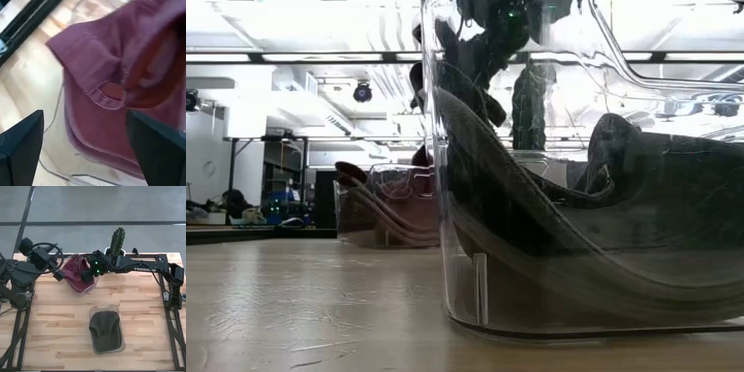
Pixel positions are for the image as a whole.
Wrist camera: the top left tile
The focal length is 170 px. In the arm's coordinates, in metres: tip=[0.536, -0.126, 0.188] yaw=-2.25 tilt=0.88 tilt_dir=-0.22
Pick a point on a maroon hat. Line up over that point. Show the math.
Maroon hat: pixel (131, 74)
Where the gripper would land: (137, 145)
Error right in the picture ≈ 0.020 m, after correcting for the viewing angle (in raw pixels, the point is left of the landing spot)
Error up in the picture ≈ 0.063 m
Picture right, in the arm's axes = (cos(yaw), sin(yaw)) = (cos(-2.25), sin(-2.25)) = (-0.628, -0.778)
Picture up, in the arm's axes = (-sin(yaw), cos(yaw)) = (0.778, -0.628)
Move = error right × picture right + error up × picture up = 0.020 × (-0.628, -0.778) + 0.063 × (0.778, -0.628) = (0.036, -0.055) m
New position = tip + move = (0.536, -0.126) + (0.036, -0.055) = (0.572, -0.181) m
Length of the move = √(0.036² + (-0.055)²) = 0.066 m
Lined up already (within 0.02 m)? 0.066 ≥ 0.02, so no
